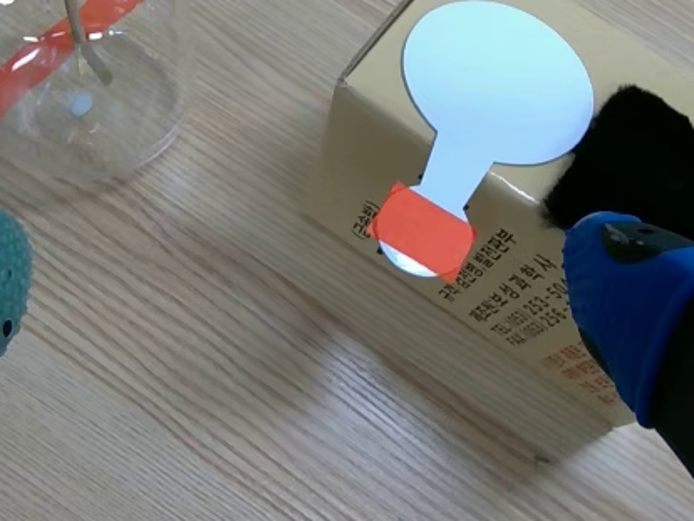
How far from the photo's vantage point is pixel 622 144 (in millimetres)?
220

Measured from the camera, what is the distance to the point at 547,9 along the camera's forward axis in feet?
0.797

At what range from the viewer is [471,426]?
0.296m

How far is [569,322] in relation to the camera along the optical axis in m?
0.245

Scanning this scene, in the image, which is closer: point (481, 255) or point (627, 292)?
point (627, 292)

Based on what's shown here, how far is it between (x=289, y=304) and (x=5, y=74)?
0.146m

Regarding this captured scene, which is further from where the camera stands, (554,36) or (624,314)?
(554,36)

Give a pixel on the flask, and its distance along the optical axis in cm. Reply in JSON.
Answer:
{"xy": [62, 22], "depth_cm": 22.3}

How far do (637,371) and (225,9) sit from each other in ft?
1.036

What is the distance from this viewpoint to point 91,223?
0.971ft

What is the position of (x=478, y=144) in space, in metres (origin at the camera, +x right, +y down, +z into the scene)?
(0.044, -0.039, 0.216)

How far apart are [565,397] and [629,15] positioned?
25.0cm

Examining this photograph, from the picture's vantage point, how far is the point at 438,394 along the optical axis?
29.8 centimetres

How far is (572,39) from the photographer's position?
240 mm

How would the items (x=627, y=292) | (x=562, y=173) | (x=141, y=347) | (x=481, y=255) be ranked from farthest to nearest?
1. (x=141, y=347)
2. (x=481, y=255)
3. (x=562, y=173)
4. (x=627, y=292)

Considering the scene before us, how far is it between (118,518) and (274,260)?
12.3cm

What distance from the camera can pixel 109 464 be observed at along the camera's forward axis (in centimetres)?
26.3

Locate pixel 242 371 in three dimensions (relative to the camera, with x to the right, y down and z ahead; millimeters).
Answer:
(-45, 47, 286)
